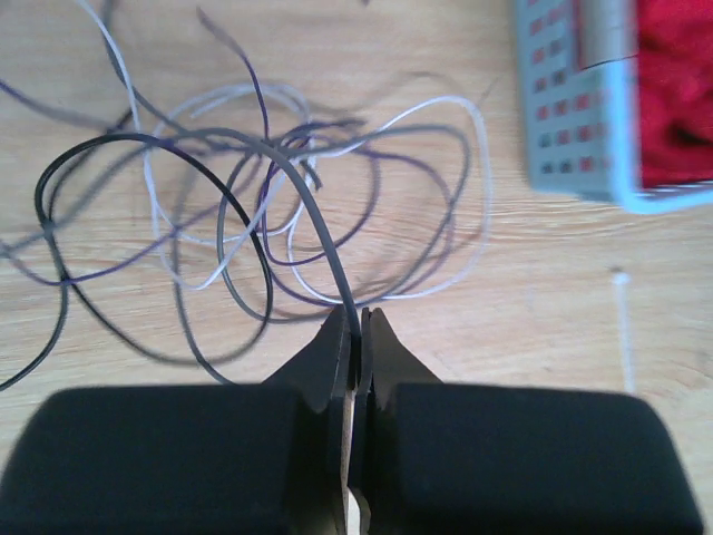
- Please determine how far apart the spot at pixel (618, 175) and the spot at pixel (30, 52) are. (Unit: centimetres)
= 26.2
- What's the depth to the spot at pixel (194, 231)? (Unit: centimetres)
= 22.1
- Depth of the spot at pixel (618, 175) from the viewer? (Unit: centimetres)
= 18.3
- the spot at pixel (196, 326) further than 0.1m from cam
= Yep
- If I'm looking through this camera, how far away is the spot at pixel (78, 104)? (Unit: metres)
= 0.199
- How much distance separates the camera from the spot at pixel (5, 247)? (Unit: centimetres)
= 20.1
